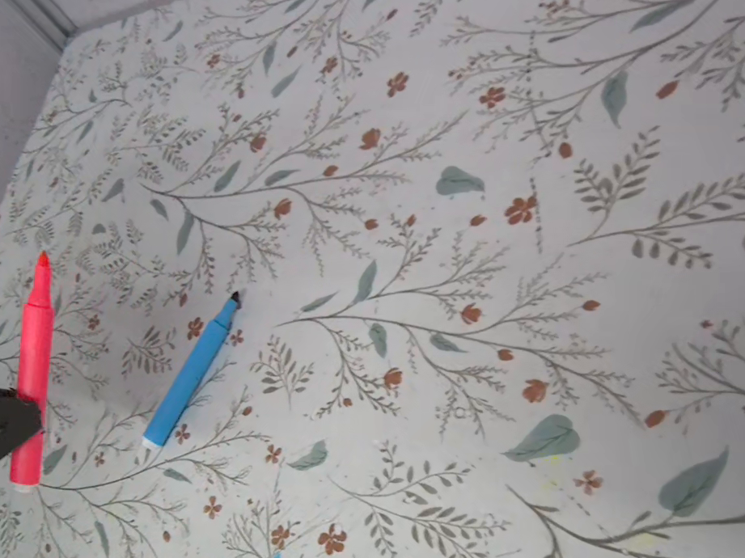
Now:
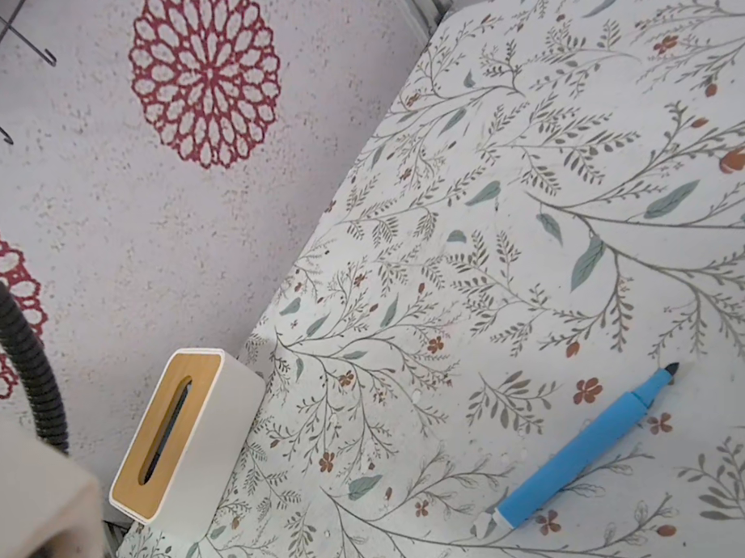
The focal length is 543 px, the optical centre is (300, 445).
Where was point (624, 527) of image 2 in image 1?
[225, 418]
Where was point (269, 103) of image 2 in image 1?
out of view
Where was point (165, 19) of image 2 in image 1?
out of view
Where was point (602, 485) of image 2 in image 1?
[210, 394]
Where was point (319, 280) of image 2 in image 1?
out of view
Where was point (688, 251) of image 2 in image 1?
[240, 212]
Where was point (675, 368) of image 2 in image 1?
[237, 296]
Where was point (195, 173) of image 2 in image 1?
out of view
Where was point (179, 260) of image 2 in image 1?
out of view
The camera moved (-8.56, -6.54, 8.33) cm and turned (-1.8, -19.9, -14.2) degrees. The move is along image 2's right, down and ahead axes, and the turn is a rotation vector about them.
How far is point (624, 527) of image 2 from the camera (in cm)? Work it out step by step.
Same point in image 1: (225, 418)
Lens distortion: small
Corrected for the turn = (225, 418) rotated by (1.8, 19.9, 14.2) degrees = (425, 406)
Disparity in x = 425 - 624 = -199 px
Pixels from centre = 425 - 300 = 125 px
Depth = (focal length × move right - pixels from centre × move ahead) / disparity = (543 × (-8.56) - 125 × 8.33) / (-199) = (-4648.08 - 1041.25) / (-199) = -5689.33 / (-199) = 28.6 cm
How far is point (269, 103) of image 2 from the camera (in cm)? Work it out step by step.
Same point in image 1: out of view, so can't triangulate
Estimated depth ≈ 62.7 cm
